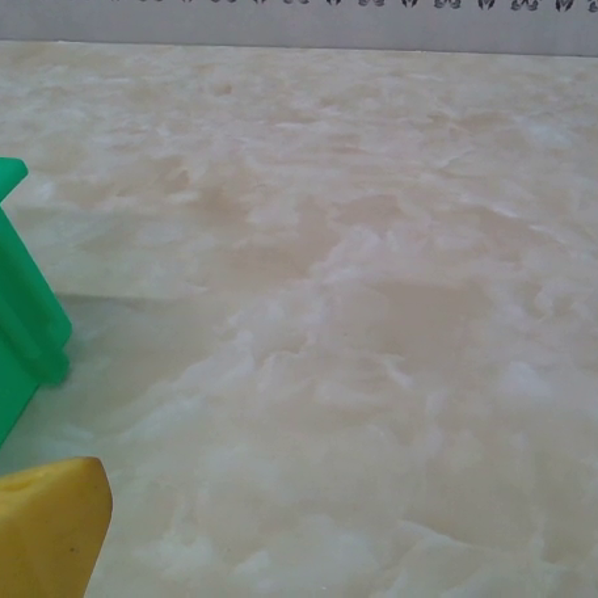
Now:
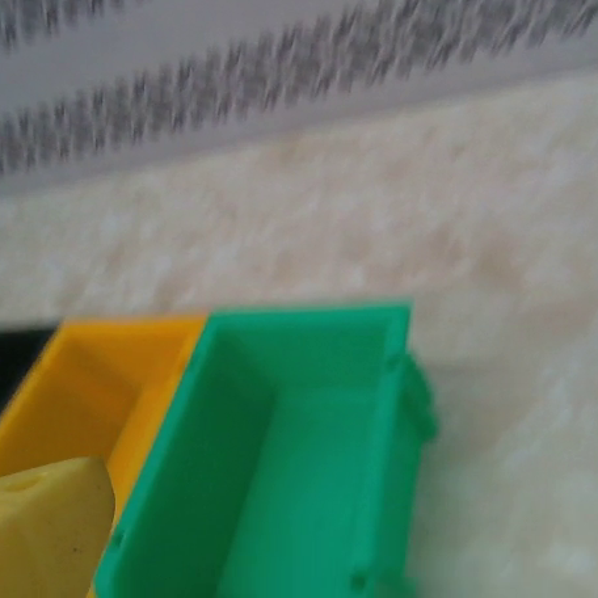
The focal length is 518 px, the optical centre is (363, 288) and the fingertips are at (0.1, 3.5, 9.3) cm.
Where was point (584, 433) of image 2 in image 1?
[257, 388]
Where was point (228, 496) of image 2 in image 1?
out of view
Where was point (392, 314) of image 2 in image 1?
out of view
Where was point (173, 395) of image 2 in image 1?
out of view
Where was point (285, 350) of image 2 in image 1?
out of view
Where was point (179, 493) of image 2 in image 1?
out of view
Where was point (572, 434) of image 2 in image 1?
[243, 389]
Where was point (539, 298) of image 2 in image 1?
[259, 237]
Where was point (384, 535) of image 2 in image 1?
out of view
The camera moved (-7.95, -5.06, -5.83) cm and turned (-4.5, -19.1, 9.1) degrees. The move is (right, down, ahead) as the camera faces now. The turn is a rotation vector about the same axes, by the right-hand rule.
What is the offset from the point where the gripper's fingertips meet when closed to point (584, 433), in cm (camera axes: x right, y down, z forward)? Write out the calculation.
In image 1: (257, 388)
Lens distortion: small
With the camera's turn undone = (257, 388) rotated by (4.5, 19.1, -9.1) degrees = (445, 347)
Shift in x = 445 - 584 = -139 px
Pixels from centre = 445 - 363 = 82 px
Depth = (focal length · move right - pixels from centre · move ahead) / shift = (518 · (-7.95) - 82 · (-5.83)) / (-139) = (-4118.1 - (-478.06)) / (-139) = -3640.04 / (-139) = 26.2 cm
Right of the camera = (x - centre x) · depth / focal length = (584 - 363) · 26.2 / 518 = 11.2 cm
Down from the camera = (y - centre y) · depth / focal length = (433 - 288) · 26.2 / 518 = 7.3 cm
From the fingertips = (right, down, depth) - fingertips = (11.2, 7.3, 26.2) - (0.1, 3.5, 9.3) = (11.1, 3.8, 16.9) cm
Would closing now pinch that exact spot? no
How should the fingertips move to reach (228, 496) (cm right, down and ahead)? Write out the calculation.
In image 1: out of view, so can't triangulate
Depth by eye ≈ 28.3 cm
Right of the camera = (x - centre x) · depth / focal length = (228 - 363) · 28.3 / 518 = -7.4 cm
Down from the camera = (y - centre y) · depth / focal length = (496 - 288) · 28.3 / 518 = 11.4 cm
From the fingertips = (right, down, depth) - fingertips = (-7.4, 11.4, 28.3) - (0.1, 3.5, 9.3) = (-7.5, 7.9, 19.0) cm
Would closing now pinch that exact spot? no
